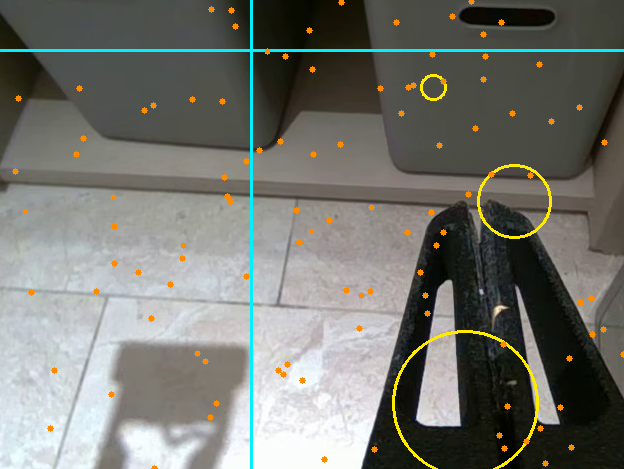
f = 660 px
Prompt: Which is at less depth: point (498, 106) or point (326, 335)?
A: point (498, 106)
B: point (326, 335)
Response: A

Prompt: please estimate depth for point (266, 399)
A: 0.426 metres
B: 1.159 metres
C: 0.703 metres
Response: C

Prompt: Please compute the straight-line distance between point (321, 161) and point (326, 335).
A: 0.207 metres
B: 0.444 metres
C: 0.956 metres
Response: A

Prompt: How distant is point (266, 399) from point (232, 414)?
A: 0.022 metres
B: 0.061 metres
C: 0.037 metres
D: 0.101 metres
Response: C

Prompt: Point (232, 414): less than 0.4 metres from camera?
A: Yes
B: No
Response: B

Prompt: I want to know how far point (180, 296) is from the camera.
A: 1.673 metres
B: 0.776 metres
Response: B

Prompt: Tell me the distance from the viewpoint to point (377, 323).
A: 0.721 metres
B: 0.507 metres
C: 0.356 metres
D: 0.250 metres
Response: A

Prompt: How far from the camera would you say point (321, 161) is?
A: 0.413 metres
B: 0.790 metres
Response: B

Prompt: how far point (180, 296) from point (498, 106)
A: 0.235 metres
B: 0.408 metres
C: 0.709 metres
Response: B

